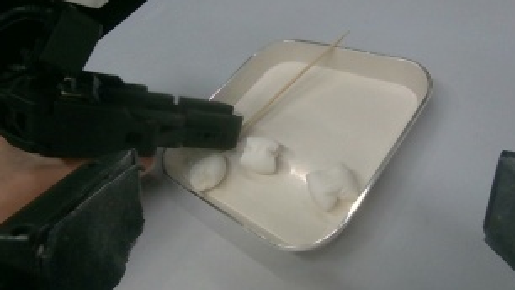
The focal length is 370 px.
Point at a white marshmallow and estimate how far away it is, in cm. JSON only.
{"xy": [207, 172], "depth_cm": 25.2}
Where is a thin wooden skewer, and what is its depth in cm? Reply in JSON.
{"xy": [260, 113], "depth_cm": 28.3}
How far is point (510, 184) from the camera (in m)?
0.083
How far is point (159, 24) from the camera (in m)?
0.462
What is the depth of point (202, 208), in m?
0.245
